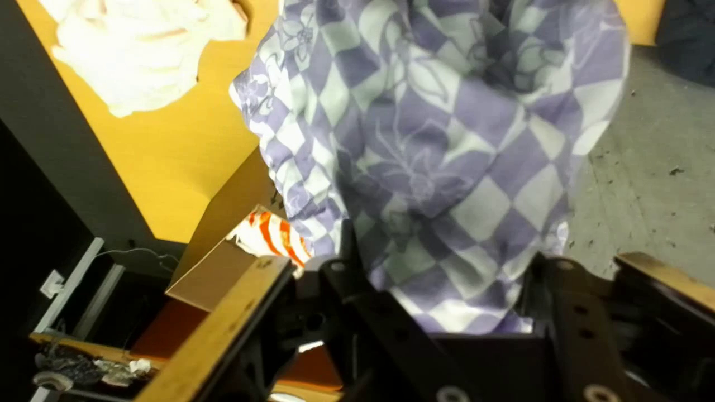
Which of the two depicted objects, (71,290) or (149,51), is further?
(71,290)

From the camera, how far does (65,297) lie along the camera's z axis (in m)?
2.766

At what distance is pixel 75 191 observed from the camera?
2.623m

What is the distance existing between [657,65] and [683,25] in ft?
0.196

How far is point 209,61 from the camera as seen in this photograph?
73.0cm

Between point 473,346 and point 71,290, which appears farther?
point 71,290

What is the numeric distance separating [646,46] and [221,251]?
86.4 centimetres

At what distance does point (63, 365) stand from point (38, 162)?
1238 mm

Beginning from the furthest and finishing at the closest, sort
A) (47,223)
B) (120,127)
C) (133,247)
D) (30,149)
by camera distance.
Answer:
(133,247) → (47,223) → (30,149) → (120,127)

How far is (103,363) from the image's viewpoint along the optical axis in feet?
8.133

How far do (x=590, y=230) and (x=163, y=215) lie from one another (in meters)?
1.070

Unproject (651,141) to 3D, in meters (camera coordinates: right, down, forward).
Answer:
(0.345, -0.071, 0.481)

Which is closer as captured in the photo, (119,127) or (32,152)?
(119,127)

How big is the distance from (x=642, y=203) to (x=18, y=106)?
268.1 centimetres

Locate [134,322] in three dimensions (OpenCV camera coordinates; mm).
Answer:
(-1668, 907, 3062)

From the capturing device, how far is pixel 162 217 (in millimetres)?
1173

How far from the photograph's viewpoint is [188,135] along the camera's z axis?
0.887 metres

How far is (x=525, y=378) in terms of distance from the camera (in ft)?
0.276

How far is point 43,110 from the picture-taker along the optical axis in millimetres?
2100

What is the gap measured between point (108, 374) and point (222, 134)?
237.6cm

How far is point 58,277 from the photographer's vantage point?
2705mm

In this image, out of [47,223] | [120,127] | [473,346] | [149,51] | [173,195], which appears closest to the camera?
[473,346]

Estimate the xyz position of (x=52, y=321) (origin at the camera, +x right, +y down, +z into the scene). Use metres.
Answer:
(-1.995, 0.788, 2.684)
